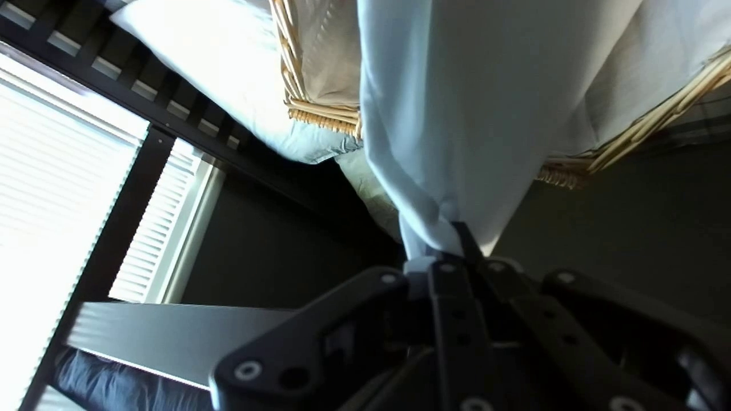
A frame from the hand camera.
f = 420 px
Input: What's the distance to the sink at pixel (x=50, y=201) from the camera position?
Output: I don't see any sink in this image.
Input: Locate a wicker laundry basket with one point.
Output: (x=329, y=113)
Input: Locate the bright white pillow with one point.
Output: (x=211, y=63)
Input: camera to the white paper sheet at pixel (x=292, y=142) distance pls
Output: I can't answer that: there isn't a white paper sheet in the photo.
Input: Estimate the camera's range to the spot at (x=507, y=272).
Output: approximately 125 mm
